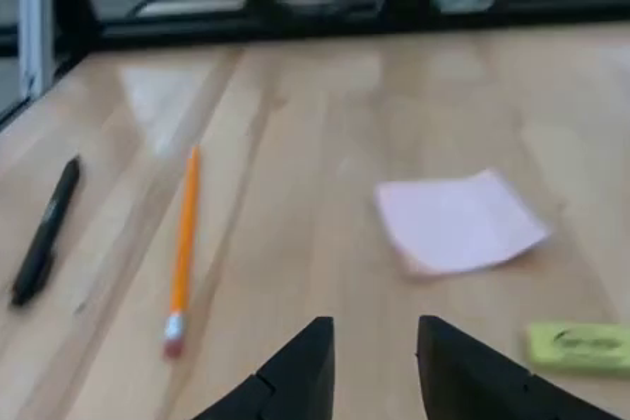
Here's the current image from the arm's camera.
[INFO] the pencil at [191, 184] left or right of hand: left
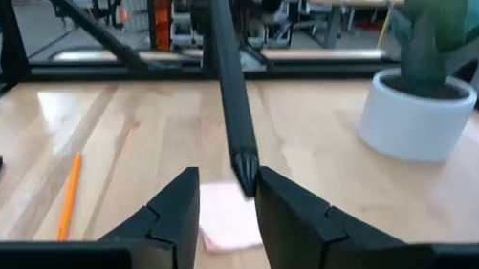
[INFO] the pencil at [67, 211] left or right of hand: left
